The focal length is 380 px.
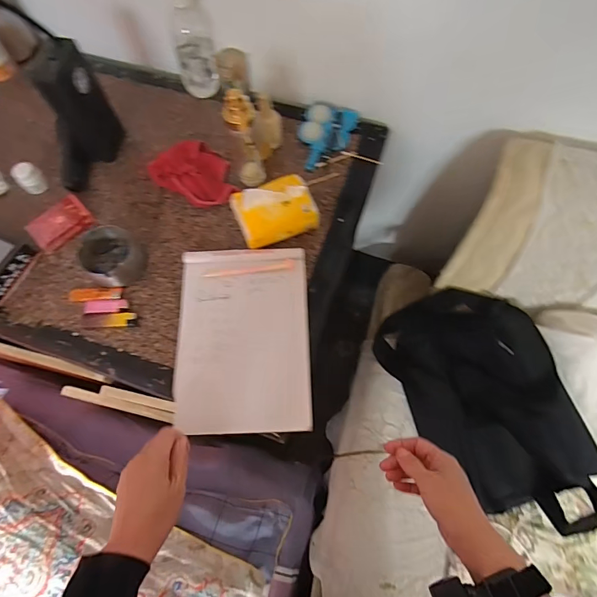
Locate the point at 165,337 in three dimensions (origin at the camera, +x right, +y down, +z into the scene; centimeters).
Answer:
(-20.0, 5.9, 57.7)

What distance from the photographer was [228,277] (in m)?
0.591

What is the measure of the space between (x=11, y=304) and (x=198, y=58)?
0.522 metres

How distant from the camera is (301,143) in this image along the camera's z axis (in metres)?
0.692

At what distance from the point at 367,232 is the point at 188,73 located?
1.955ft

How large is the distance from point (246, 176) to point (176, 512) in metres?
0.507

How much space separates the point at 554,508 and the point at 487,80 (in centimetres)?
76.1

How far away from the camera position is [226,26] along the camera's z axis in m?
0.675

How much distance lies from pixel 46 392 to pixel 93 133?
60.7cm

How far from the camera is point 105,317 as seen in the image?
0.582 metres

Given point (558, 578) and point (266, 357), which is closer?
point (266, 357)

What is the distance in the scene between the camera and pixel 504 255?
664 mm

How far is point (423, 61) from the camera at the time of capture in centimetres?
63.0

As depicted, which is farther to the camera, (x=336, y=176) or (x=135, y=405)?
(x=135, y=405)

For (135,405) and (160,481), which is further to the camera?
(135,405)

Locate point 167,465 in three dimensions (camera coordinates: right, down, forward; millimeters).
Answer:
(-145, 184, 424)

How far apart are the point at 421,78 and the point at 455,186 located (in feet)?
0.966

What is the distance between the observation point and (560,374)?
2.271 feet

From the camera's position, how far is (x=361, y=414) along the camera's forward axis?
0.837 metres

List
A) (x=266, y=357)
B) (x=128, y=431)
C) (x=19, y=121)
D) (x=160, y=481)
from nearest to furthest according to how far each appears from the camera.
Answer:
1. (x=160, y=481)
2. (x=266, y=357)
3. (x=19, y=121)
4. (x=128, y=431)

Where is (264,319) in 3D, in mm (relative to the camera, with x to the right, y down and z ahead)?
(-51, 31, 575)

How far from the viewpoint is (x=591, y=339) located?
645 millimetres

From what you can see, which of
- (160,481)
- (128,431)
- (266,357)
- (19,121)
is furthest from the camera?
(128,431)
